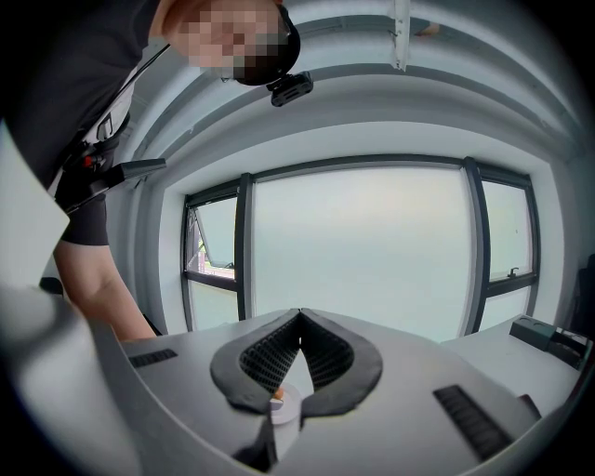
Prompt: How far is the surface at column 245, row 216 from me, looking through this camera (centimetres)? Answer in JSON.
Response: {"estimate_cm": 99}

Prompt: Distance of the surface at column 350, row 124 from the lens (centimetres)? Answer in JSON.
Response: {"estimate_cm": 52}

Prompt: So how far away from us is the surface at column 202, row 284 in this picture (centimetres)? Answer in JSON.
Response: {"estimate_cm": 120}

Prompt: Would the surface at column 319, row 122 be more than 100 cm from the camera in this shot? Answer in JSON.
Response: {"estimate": false}

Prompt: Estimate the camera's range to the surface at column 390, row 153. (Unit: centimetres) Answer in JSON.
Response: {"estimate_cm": 70}

